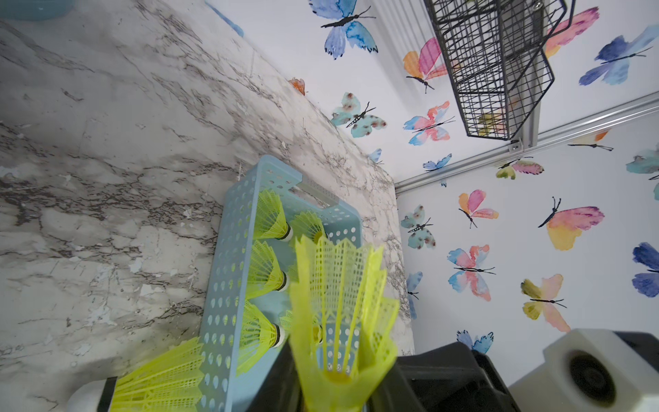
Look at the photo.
**Any idea how far the spot at pixel (122, 147) is from the spot at pixel (272, 333)? (Unit: inches) Number only.**
9.4

**For this image, determine the depth of the spot at pixel (272, 333). (Unit: inches) Number only.**
10.6

**The spot at pixel (345, 95) closer than 27 inches to the lens?**
Yes

**Report the depth value at the spot at pixel (122, 147). (Unit: inches) Number only.**
8.8

**I want to know how far the spot at pixel (605, 240) is from the camera. (Unit: inches) Number only.**
21.2

